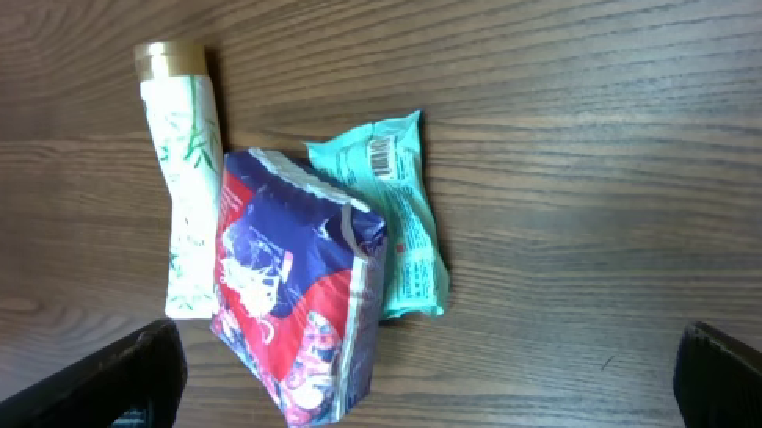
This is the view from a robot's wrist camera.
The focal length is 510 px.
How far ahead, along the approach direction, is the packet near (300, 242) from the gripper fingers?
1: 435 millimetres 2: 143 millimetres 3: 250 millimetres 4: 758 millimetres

2

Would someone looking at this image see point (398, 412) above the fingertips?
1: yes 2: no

2

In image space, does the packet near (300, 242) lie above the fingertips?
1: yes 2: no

1

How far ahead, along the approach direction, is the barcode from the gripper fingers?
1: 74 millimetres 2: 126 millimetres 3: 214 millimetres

3

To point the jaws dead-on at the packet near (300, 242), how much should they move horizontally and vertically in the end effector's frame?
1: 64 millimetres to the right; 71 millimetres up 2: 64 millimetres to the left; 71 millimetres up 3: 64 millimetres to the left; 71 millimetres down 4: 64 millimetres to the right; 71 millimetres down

3

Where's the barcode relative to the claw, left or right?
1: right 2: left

2

